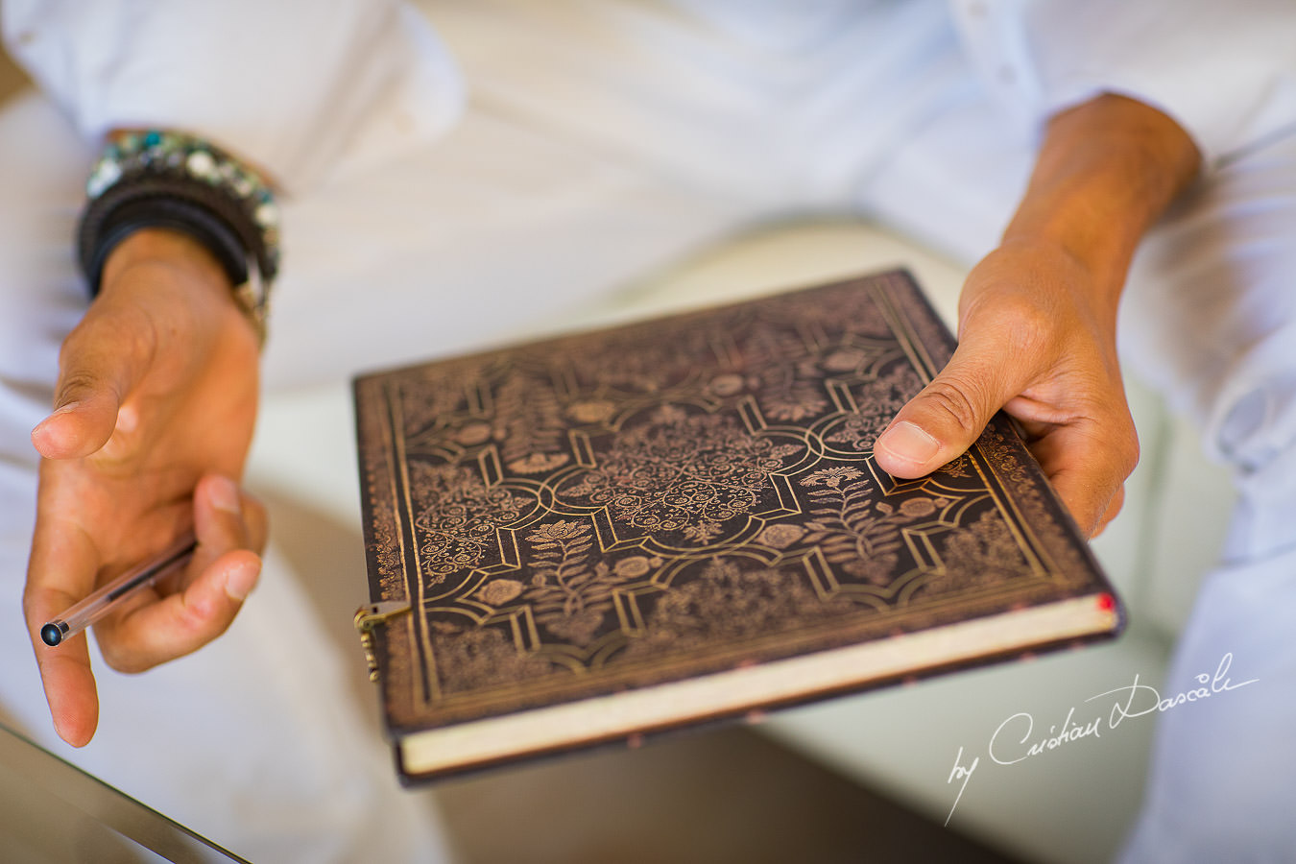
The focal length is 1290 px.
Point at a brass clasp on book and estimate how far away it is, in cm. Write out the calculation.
Position in the image: (373, 621)
Edges: (370, 679), (385, 600)
Span in the image = √((385 − 370)² + (679 − 600)²) = 80 px
Physical span ≈ 2.0 cm
Distance from the camera = focal length × physical span ÷ span in the image = 1290 × 2.0 ÷ 80 = 32.2 cm
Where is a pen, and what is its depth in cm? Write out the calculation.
Position in the image: (118, 590)
Edges: (43, 640), (196, 540)
Span in the image = √((196 − 43)² + (640 − 540)²) = 183 px
Physical span ≈ 5.2 cm
Distance from the camera = focal length × physical span ÷ span in the image = 1290 × 5.2 ÷ 183 = 36.7 cm
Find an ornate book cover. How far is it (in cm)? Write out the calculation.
Position in the image: (692, 531)
Edges: (371, 563), (1050, 495)
Span in the image = √((1050 − 371)² + (563 − 495)²) = 682 px
Physical span ≈ 17.3 cm
Distance from the camera = focal length × physical span ÷ span in the image = 1290 × 17.3 ÷ 682 = 32.7 cm
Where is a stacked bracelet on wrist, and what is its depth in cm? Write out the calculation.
Position in the image: (183, 207)
Edges: (92, 171), (276, 247)
Span in the image = √((276 − 92)² + (247 − 171)²) = 199 px
Physical span ≈ 7.1 cm
Distance from the camera = focal length × physical span ÷ span in the image = 1290 × 7.1 ÷ 199 = 46.0 cm
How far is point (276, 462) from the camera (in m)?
0.596
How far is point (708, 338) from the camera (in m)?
0.409
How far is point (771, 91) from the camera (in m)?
0.578
